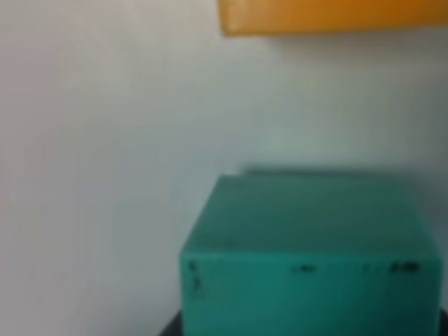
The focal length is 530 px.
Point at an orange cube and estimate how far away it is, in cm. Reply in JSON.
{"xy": [353, 3], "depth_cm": 9.0}
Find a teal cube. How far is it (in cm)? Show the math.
Location: (309, 275)
Endpoints: (181, 284), (441, 284)
Size in the image = 441 - 181 = 260 px
Actual size ≈ 4.5 cm
Distance = focal length · actual size / size in the image = 530 · 4.5 / 260 = 9.2 cm
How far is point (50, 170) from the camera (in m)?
0.125
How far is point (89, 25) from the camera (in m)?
0.115
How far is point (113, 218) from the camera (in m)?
0.128
